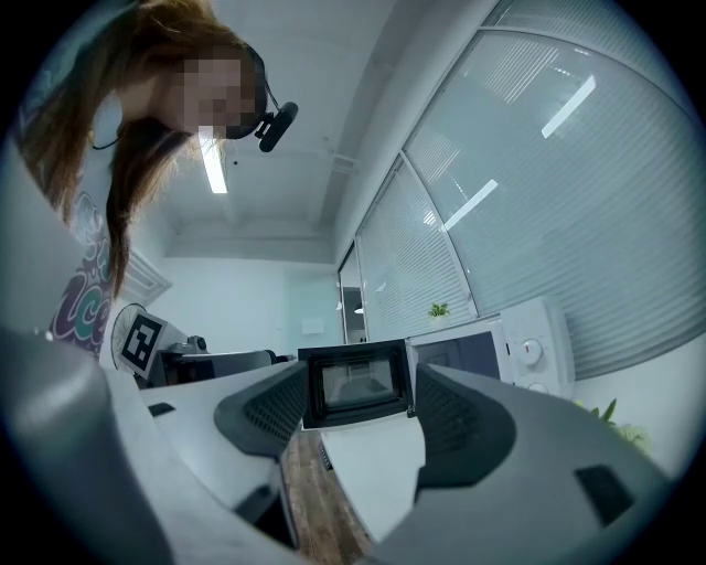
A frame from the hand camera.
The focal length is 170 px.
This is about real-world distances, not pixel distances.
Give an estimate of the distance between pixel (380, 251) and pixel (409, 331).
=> 0.73 m
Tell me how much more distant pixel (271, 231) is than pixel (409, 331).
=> 1.70 m
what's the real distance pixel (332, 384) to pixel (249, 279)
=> 2.37 m
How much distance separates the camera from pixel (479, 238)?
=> 0.58 m
